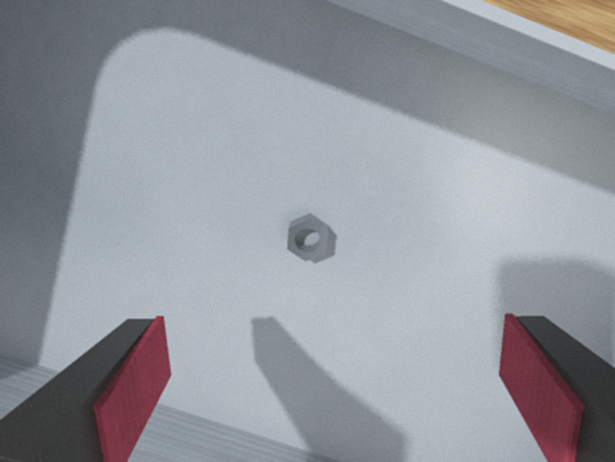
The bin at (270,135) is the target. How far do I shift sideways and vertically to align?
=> Left by 2.0 cm, up by 4.6 cm
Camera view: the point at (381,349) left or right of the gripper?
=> Right
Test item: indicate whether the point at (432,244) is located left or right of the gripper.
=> Right
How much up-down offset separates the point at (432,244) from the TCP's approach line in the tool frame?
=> Up by 0.9 cm
